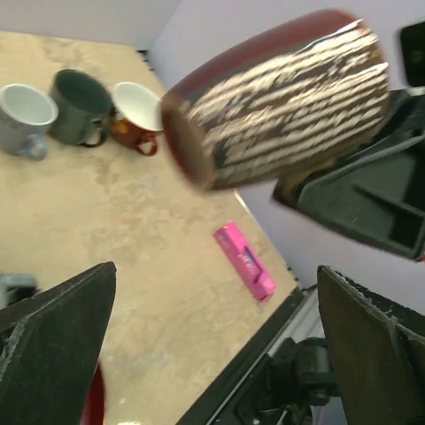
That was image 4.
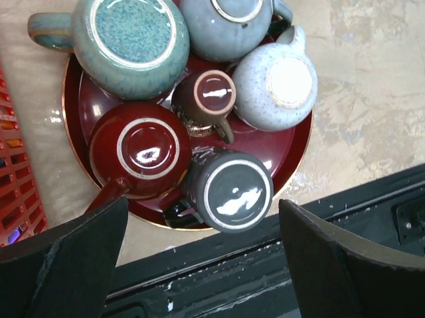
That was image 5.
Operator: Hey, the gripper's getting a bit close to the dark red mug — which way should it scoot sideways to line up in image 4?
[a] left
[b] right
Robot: [b] right
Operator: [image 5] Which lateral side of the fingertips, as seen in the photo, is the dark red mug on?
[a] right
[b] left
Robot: [b] left
